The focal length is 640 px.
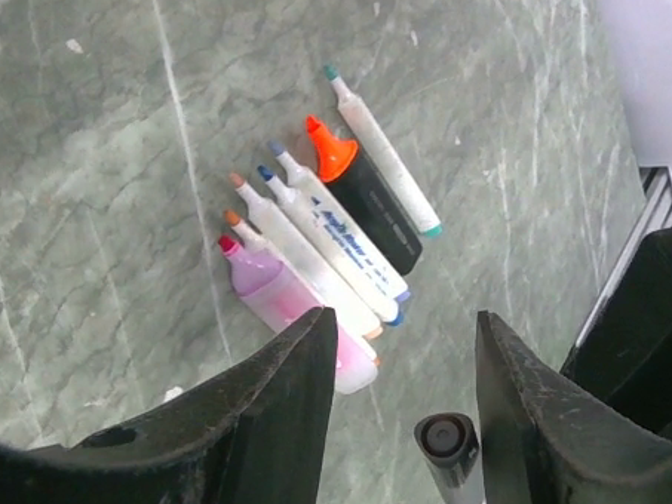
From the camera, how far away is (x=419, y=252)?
0.341m

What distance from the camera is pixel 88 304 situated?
0.236m

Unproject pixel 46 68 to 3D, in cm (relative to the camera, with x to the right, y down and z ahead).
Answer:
(-9.4, -6.1, 22.6)

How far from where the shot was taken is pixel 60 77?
0.229 m

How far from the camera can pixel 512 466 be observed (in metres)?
0.077

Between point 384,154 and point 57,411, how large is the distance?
0.183 meters

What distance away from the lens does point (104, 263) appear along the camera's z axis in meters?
0.240

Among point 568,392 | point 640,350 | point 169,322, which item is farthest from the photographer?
point 169,322

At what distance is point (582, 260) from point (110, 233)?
391 millimetres

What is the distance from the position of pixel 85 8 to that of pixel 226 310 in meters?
0.123

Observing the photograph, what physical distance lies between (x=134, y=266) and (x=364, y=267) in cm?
11.1

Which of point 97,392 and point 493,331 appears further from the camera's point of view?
point 97,392

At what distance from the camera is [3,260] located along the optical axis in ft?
0.716

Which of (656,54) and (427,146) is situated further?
(656,54)

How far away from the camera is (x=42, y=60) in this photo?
225mm

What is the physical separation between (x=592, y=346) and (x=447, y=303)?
0.685 feet

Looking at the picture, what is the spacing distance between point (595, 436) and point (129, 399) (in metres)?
0.204

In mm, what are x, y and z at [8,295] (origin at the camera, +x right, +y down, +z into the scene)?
(-102, 14, 219)

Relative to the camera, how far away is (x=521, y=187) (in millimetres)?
439

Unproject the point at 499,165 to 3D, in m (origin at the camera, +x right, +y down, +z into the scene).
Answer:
(0.110, -0.058, 0.418)

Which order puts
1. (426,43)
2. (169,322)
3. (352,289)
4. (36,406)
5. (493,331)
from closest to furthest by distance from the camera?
(493,331) → (36,406) → (169,322) → (352,289) → (426,43)

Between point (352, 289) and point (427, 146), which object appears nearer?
point (352, 289)

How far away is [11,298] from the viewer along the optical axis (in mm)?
219
